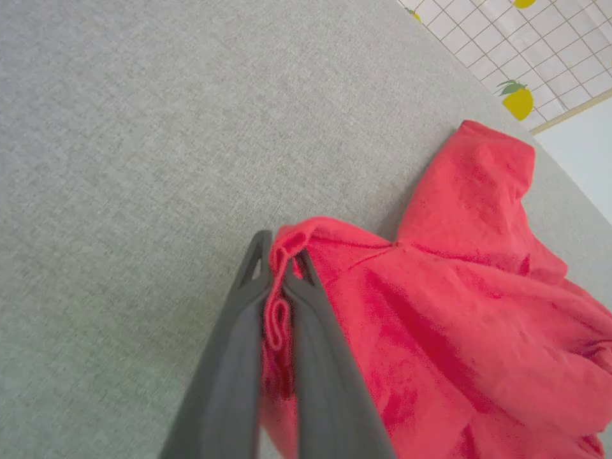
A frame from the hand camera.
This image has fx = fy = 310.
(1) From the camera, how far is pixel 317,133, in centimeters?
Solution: The camera is 19.8 centimeters from pixel 317,133.
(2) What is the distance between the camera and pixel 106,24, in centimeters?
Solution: Looks like 15.0 centimeters.
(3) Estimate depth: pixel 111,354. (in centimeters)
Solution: It's about 11.7 centimeters away.
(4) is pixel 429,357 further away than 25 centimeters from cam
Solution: no
